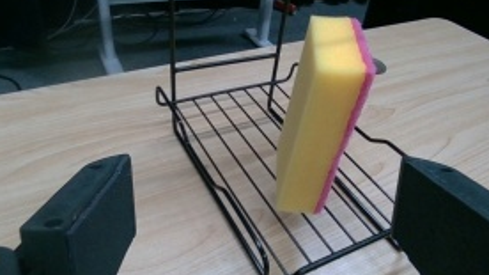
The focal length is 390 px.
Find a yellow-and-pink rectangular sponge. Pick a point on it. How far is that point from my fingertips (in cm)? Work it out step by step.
Where the fingertips would meet: pixel (261, 180), depth ≈ 11.2 cm
Yellow-and-pink rectangular sponge: pixel (321, 112), depth ≈ 20.2 cm
Forward = object depth − fingertip depth = 20.2 − 11.2 = 9.0 cm
Right of the fingertips ≈ 4.0 cm
Down from the fingertips ≈ -3.0 cm
Total distance = √(forward² + right² + down²) = √(9.0² + 4.0² + (-3.0)²) = 10.3 cm
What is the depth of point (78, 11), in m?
1.69
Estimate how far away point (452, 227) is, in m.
0.08
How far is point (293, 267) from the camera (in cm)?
26.8
